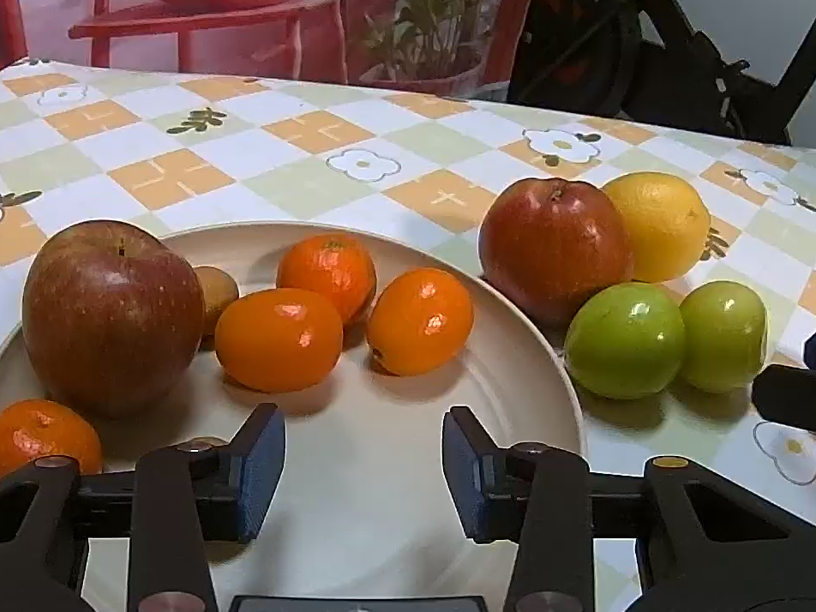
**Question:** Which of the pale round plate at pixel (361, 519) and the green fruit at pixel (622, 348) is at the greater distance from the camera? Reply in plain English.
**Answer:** Out of the pale round plate at pixel (361, 519) and the green fruit at pixel (622, 348), the one further from the camera is the green fruit.

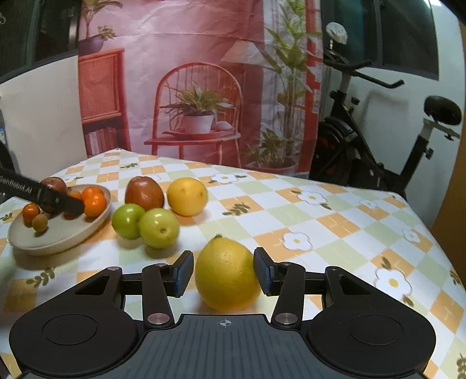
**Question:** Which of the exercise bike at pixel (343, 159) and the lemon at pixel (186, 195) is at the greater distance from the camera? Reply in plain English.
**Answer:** Out of the exercise bike at pixel (343, 159) and the lemon at pixel (186, 195), the one further from the camera is the exercise bike.

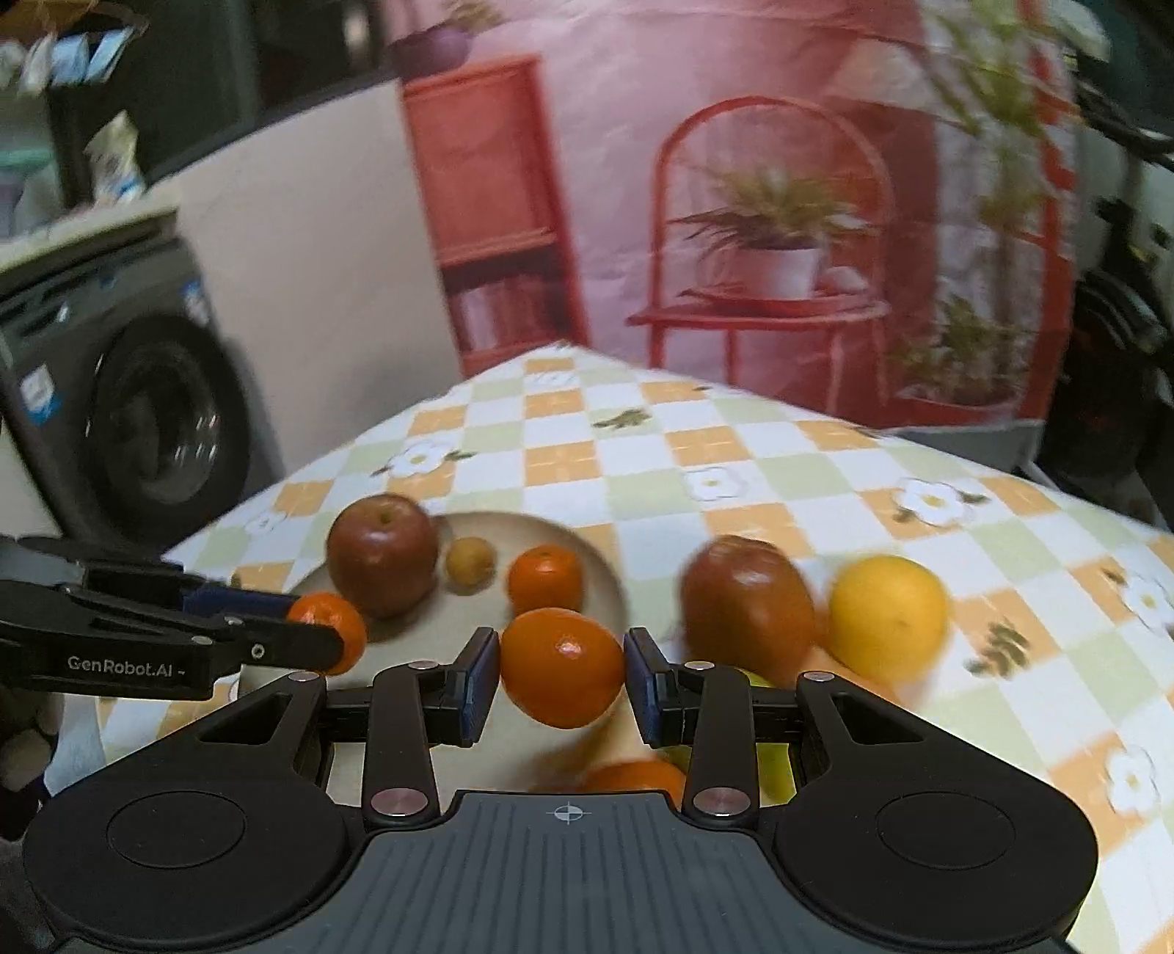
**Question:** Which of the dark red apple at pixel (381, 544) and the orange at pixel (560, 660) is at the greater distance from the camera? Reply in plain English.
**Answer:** Out of the dark red apple at pixel (381, 544) and the orange at pixel (560, 660), the one further from the camera is the dark red apple.

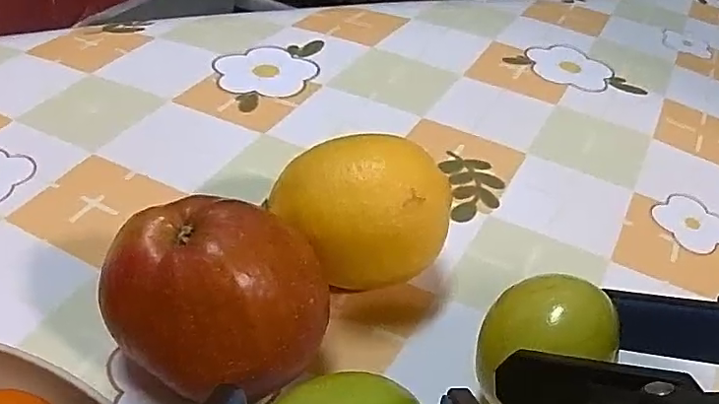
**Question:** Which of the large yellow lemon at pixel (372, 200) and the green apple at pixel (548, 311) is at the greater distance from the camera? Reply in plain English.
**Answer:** Out of the large yellow lemon at pixel (372, 200) and the green apple at pixel (548, 311), the one further from the camera is the large yellow lemon.

